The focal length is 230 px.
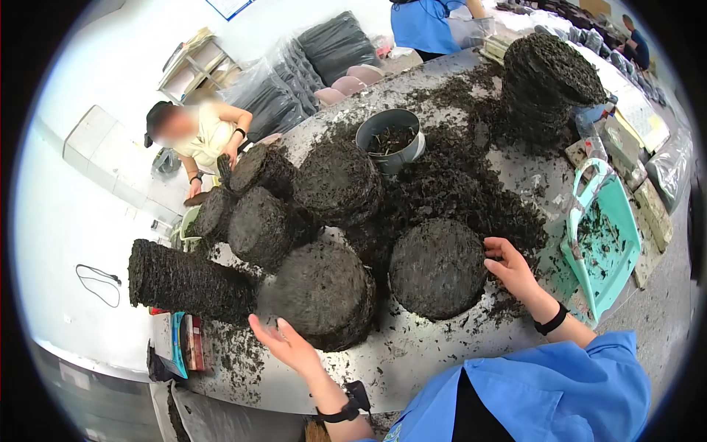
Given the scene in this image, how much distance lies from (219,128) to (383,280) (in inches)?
44.43

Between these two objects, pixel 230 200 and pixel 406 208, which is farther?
pixel 230 200

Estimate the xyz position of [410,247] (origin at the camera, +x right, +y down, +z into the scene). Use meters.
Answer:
(0.104, 0.039, 0.469)

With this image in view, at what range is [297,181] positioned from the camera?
0.565 m

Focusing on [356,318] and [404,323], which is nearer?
[356,318]

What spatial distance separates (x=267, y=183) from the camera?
704mm

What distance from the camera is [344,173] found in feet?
1.709

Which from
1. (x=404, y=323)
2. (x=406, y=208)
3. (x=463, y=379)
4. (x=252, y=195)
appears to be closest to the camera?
(x=463, y=379)

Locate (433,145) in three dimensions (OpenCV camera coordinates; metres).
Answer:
(0.216, -0.247, 0.619)

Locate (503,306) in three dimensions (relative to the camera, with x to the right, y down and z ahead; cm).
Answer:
(30.7, 16.7, 40.0)

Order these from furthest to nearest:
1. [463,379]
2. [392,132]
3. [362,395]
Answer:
[392,132] > [362,395] > [463,379]

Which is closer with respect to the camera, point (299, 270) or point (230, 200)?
point (299, 270)

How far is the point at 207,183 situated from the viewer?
5.739 ft

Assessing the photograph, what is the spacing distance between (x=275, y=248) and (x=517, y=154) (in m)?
0.722

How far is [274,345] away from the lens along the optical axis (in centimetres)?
32.3

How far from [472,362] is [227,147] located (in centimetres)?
123.1

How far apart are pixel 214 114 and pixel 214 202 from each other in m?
0.585

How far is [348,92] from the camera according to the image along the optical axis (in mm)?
1280

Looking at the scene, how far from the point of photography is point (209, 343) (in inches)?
30.37

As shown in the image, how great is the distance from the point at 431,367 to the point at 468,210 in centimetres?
36.5

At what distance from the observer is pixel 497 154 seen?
53.6 cm

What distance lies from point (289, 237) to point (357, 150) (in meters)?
0.294

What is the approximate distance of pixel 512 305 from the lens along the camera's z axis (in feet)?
1.283
